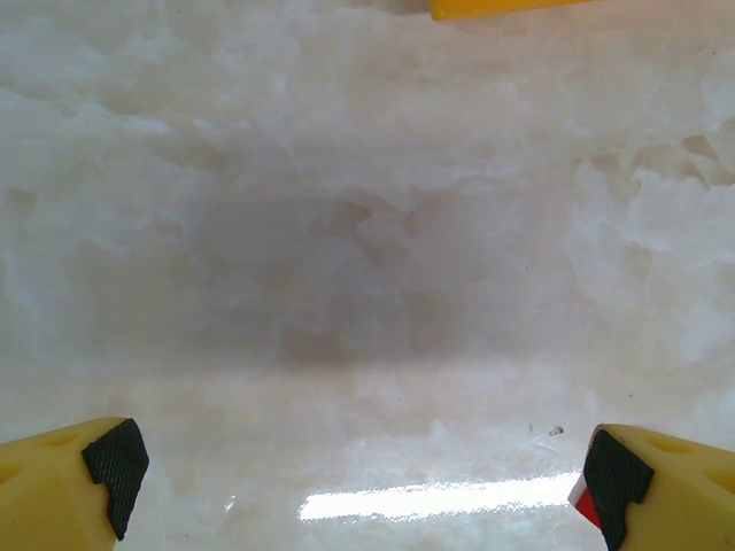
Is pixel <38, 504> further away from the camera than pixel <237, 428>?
No
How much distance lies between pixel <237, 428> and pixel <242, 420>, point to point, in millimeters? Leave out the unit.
4
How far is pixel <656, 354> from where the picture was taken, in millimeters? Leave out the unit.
169
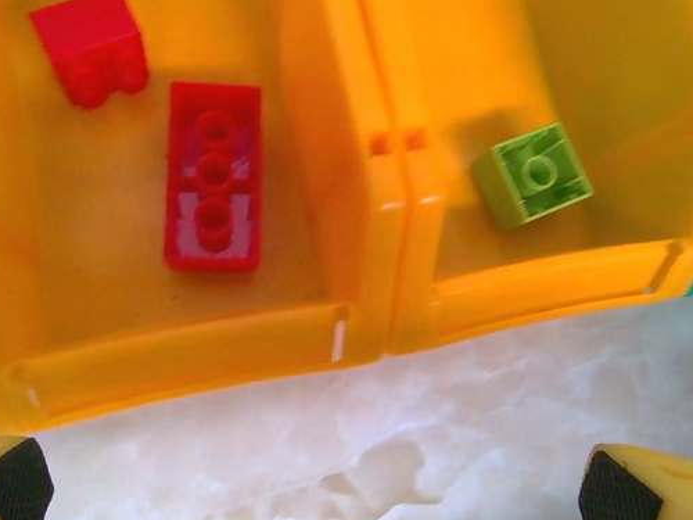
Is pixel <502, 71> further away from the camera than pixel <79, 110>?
Yes
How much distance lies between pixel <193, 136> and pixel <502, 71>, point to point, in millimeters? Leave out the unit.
141
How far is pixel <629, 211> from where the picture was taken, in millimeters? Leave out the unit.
219
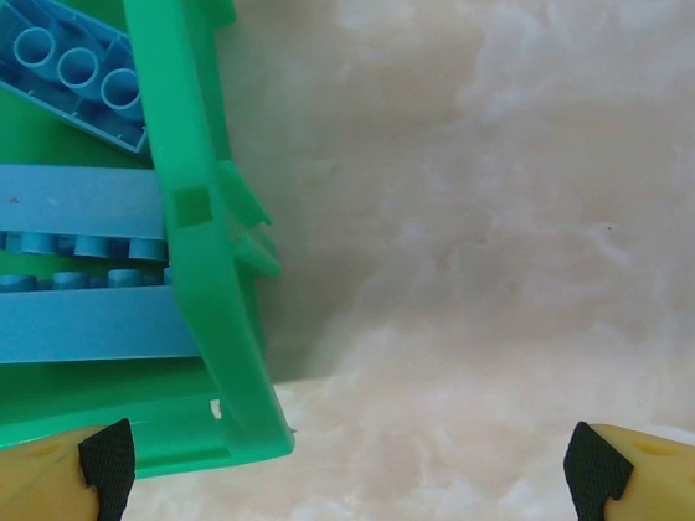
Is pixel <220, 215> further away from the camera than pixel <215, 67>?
No
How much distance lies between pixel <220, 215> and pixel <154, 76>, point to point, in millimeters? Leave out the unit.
29
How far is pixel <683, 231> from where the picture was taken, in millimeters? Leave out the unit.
160
